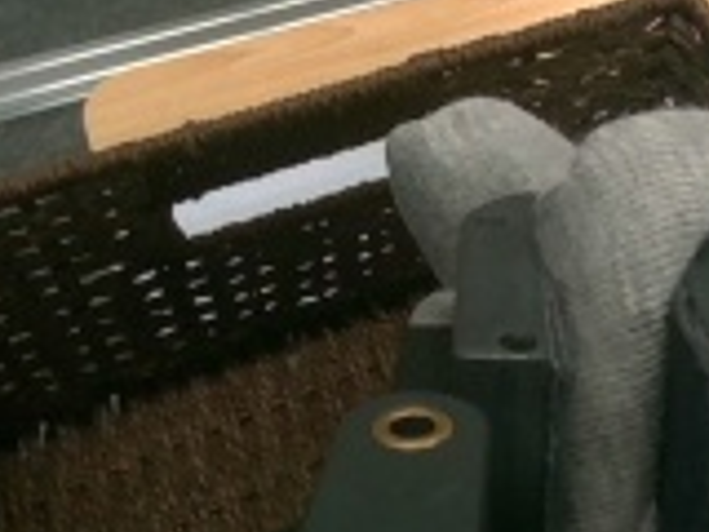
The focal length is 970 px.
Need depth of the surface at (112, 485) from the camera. 33.7 cm
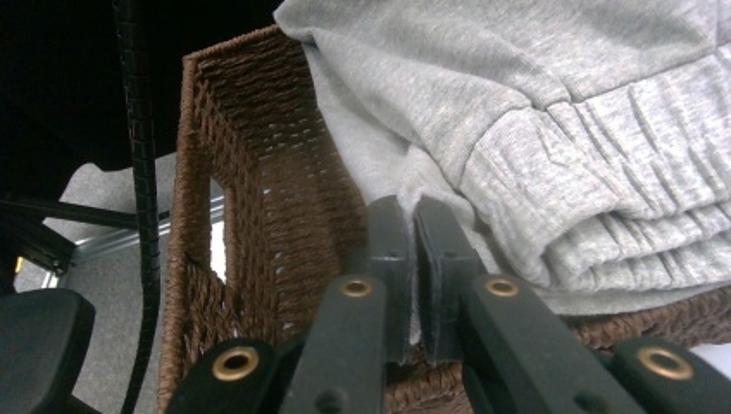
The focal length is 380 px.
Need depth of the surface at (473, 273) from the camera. 7.6 cm
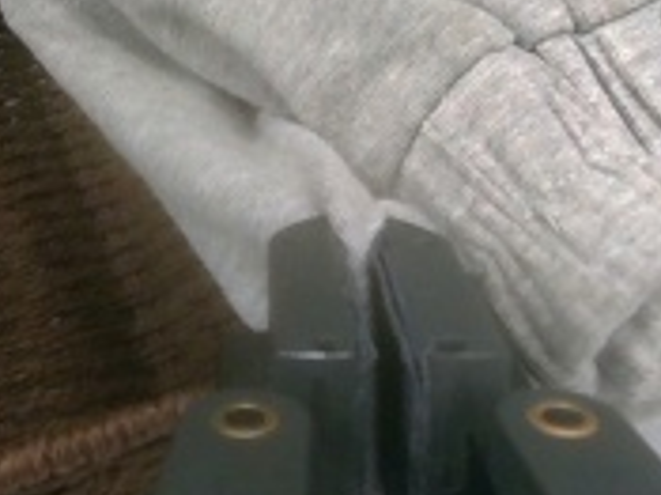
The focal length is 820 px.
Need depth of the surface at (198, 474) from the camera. 6.3 cm
